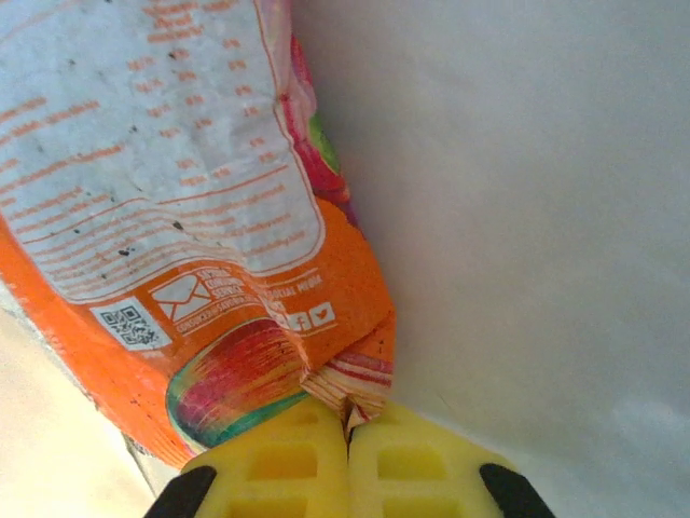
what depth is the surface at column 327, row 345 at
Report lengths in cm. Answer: About 7.5 cm.
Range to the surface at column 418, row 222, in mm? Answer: About 77 mm.
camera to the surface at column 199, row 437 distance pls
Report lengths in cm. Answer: About 8.6 cm.
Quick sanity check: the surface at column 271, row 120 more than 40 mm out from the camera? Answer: Yes.
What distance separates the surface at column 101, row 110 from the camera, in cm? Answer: About 5.9 cm.
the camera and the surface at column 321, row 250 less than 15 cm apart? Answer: Yes.
